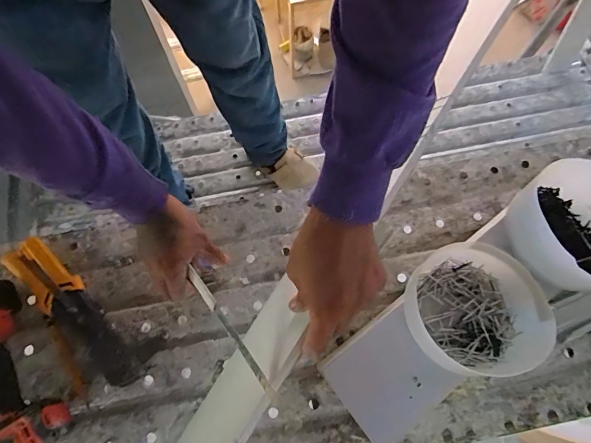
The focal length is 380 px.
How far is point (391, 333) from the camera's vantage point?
1.649 feet

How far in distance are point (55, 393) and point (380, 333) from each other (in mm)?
434

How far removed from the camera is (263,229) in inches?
22.53

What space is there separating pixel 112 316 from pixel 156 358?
0.09m

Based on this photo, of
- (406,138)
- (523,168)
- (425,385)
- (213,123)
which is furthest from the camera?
(213,123)

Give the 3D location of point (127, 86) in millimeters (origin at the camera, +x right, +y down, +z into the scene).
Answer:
(-298, -240, 677)

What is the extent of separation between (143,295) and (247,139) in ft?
1.56

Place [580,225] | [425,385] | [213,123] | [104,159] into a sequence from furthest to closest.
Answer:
[213,123] > [580,225] > [425,385] > [104,159]

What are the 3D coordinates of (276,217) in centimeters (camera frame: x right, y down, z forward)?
(-2.9, -0.5, 58.2)

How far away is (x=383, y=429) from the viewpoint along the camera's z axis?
46.7 cm

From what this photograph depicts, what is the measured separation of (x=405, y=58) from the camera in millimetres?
271

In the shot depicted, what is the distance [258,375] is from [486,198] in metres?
0.44

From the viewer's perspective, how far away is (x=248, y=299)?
0.54 meters

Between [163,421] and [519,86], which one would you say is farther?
[519,86]

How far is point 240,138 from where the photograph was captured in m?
0.91

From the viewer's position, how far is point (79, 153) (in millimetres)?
365

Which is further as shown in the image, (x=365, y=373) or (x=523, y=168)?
(x=523, y=168)

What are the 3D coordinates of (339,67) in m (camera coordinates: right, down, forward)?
(0.034, -0.119, 0.296)

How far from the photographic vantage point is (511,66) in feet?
3.84

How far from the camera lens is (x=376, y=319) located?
49.1cm

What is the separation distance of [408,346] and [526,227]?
20.9cm

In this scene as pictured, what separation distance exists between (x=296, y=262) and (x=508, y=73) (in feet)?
3.73

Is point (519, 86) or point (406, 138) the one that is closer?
point (406, 138)
